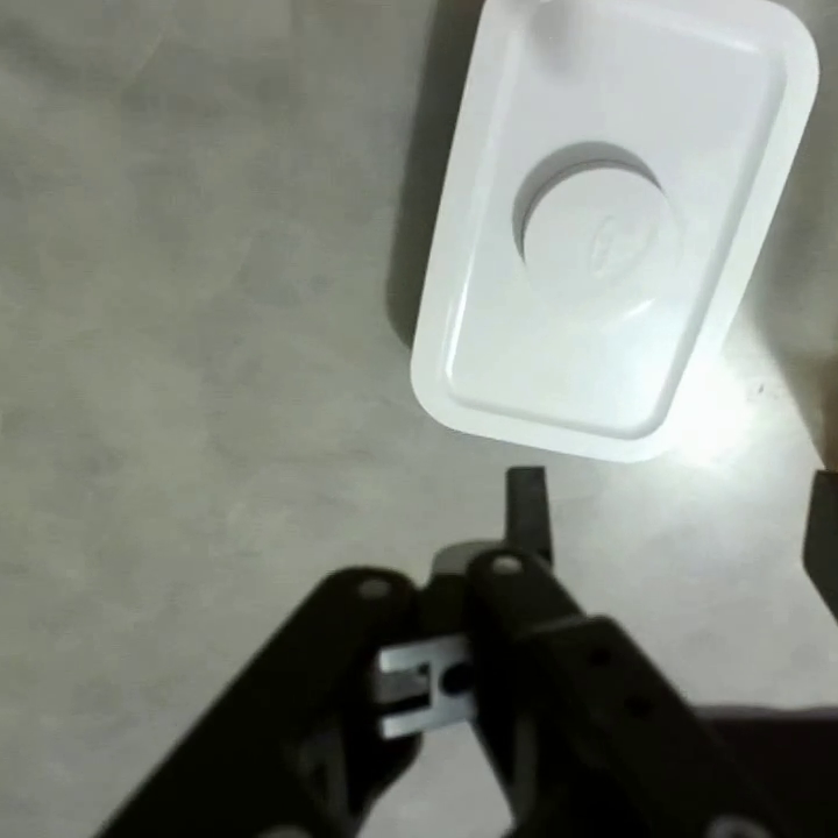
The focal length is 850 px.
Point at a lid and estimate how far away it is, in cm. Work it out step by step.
Location: (637, 97)
Endpoints: (446, 179), (760, 247)
Apparent size = sqrt((760 - 446)^2 + (247 - 179)^2) = 321 px
True size: about 11.5 cm
Depth = focal length * true size / apparent size = 850 * 11.5 / 321 = 30.5 cm
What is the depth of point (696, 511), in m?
0.370
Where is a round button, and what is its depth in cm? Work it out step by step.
Location: (601, 236)
Endpoints: (523, 239), (677, 239)
Apparent size = 677 - 523 = 154 px
True size: about 5.7 cm
Depth = focal length * true size / apparent size = 850 * 5.7 / 154 = 31.5 cm
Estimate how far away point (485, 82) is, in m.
0.276
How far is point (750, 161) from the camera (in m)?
0.299
